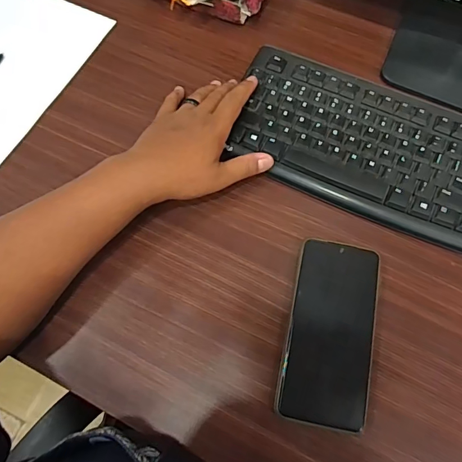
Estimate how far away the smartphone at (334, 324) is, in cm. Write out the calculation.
Edge pixels: (348, 245), (317, 425)
True span parallel to the image plane ≈ 16.7 cm
Span in the image = √((348 - 317)² + (425 - 245)²) = 183 px
Focal length ≈ 410 px
Depth = focal length × true span / span in the image = 410 × 16.7 / 183 = 37.4 cm
